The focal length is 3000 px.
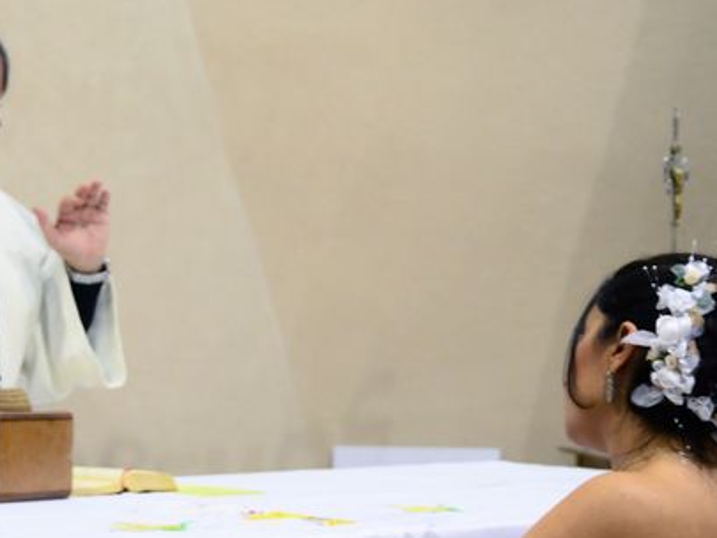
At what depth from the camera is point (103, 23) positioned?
12.7 meters

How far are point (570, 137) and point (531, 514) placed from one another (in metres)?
8.41

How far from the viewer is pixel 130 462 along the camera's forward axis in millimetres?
12704

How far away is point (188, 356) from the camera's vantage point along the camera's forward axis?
13.2 meters

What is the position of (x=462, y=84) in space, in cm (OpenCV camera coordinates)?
(49, -88, 1423)

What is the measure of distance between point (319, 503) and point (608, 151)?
332 inches

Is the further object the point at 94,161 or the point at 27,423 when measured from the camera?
the point at 94,161

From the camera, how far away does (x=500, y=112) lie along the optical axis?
14346 millimetres

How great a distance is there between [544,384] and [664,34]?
5.94 ft

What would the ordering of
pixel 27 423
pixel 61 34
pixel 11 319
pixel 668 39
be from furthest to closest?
pixel 668 39
pixel 61 34
pixel 11 319
pixel 27 423

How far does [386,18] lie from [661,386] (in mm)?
10008

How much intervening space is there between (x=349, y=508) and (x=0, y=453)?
2.41ft

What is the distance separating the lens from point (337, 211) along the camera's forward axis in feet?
45.9

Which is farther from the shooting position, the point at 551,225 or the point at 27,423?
the point at 551,225

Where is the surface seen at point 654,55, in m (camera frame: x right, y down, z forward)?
(1.44, -1.04, 14.65)

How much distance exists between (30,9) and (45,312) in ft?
13.2

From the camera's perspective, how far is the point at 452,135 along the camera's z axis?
14236 mm

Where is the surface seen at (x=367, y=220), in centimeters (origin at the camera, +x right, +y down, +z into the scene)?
(4, -23, 1406)

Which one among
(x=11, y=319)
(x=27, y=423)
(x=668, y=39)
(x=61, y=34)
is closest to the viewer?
(x=27, y=423)

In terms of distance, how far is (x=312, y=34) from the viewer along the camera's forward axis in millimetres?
13803

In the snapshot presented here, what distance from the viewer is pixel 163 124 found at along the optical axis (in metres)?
13.1

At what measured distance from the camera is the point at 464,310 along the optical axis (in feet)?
47.0

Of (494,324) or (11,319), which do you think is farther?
(494,324)
